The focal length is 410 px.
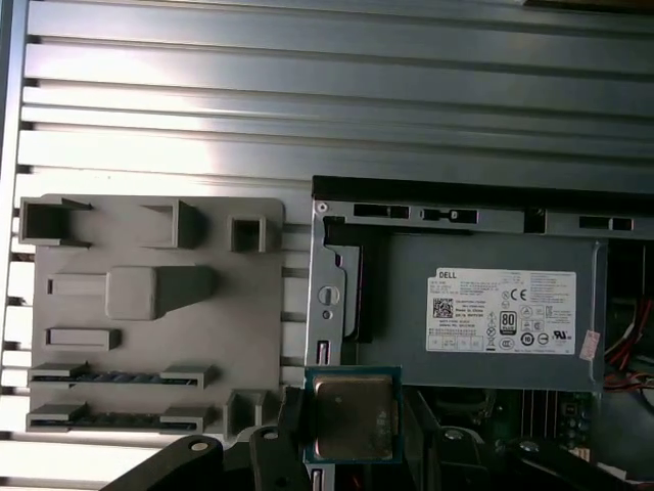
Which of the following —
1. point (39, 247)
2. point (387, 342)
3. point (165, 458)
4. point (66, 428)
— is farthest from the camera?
point (39, 247)

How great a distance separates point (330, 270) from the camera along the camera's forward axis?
0.191m

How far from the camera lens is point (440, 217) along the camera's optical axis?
0.197 meters

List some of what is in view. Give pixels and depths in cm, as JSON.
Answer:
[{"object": "cpu", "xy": [353, 414], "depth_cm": 15.3}, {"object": "power supply", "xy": [491, 308], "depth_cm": 20.6}, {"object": "grey fixture tray", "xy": [154, 308], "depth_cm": 21.8}]

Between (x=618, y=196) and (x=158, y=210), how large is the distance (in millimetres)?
325

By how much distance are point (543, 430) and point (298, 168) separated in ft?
1.018

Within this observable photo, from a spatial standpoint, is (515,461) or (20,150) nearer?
(515,461)

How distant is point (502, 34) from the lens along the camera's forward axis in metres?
0.371

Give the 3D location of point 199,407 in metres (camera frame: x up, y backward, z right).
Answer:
(-0.136, -0.350, -0.111)

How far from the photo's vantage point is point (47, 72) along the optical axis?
365 millimetres

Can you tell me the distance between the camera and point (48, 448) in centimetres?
35.9

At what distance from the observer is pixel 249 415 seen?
0.347 meters

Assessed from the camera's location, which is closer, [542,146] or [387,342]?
[387,342]

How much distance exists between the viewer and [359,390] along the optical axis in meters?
0.153

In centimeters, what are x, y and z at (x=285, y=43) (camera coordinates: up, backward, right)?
(19.1, -36.9, -3.8)

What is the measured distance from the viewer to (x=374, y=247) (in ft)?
0.649

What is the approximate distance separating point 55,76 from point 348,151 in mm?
277

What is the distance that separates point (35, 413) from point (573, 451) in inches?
17.70
